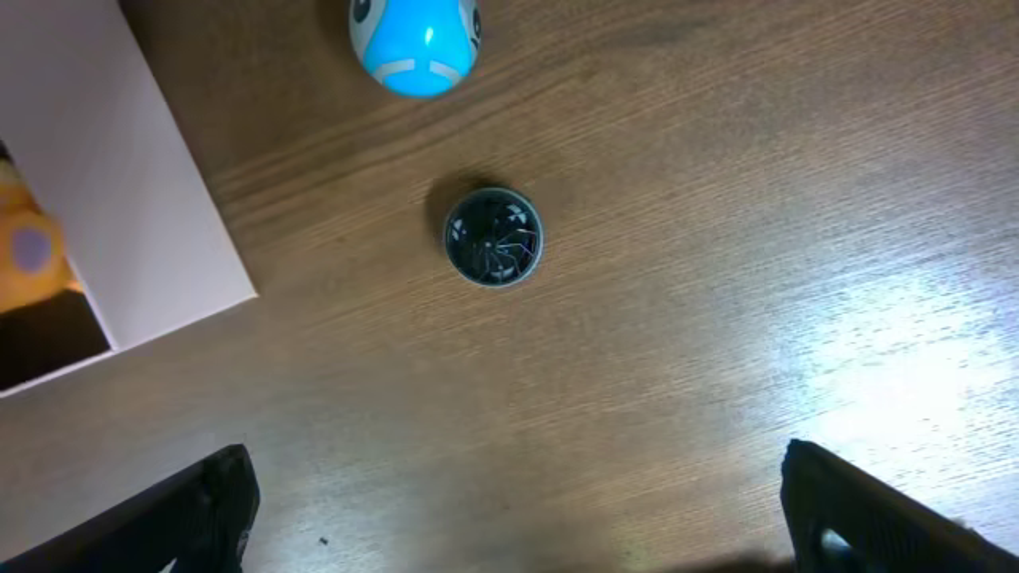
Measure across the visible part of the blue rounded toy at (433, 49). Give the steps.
Real size ≈ 5.6 cm
Edge pixels: (354, 49), (478, 49)
Size in pixels = 478 - 354 = 124 px
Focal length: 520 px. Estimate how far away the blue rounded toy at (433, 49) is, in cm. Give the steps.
Depth = focal length × real size / size in pixels = 520 × 5.6 / 124 = 23.5 cm
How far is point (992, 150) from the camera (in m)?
0.251
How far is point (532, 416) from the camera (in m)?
0.315
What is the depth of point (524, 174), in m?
0.282
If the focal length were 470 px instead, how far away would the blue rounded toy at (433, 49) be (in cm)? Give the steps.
Depth = focal length × real size / size in pixels = 470 × 5.6 / 124 = 21.2 cm
